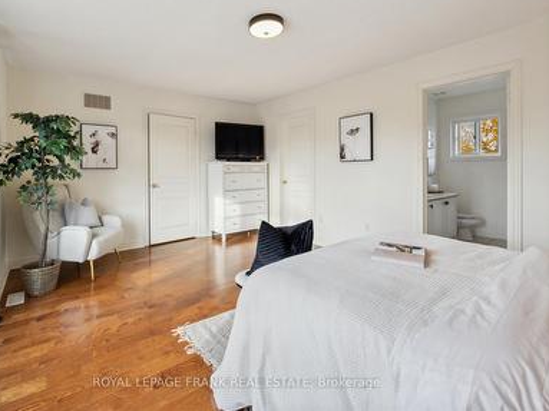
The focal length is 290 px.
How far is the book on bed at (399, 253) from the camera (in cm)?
159.2
